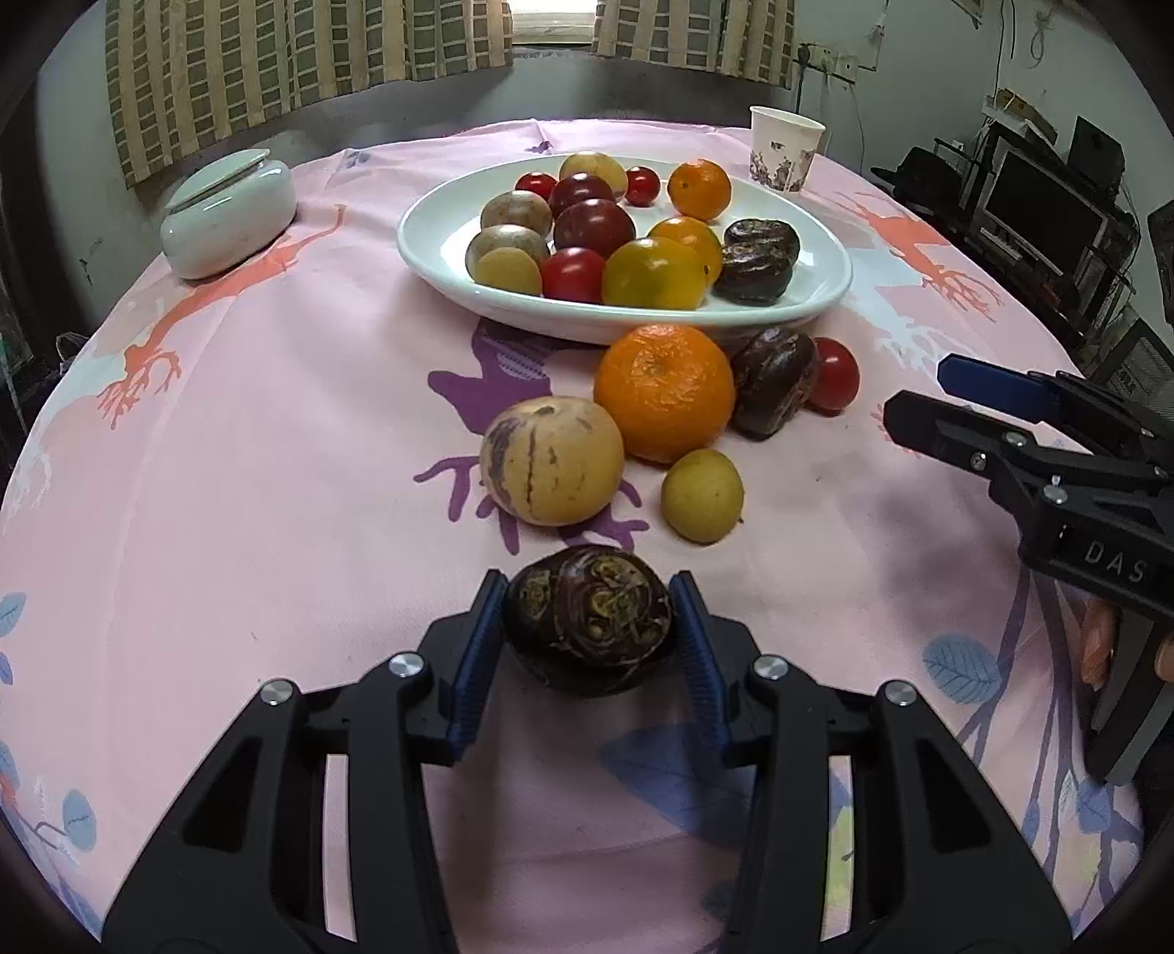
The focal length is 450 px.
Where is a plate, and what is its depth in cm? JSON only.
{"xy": [434, 233], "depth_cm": 22.5}
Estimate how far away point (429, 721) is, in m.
0.067
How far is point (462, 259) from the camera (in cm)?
22.4
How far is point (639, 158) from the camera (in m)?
0.302
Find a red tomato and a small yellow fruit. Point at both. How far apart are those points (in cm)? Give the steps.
Red tomato: pixel (837, 385), depth ≈ 16.2 cm
Small yellow fruit: pixel (703, 492), depth ≈ 12.5 cm
Gap across the image ≈ 8.0 cm
Depth gap = 16.2 - 12.5 = 3.7 cm
Straight-line distance = sqrt(gap across the image^2 + depth gap^2) = sqrt(8.0^2 + 3.7^2) = 8.8 cm
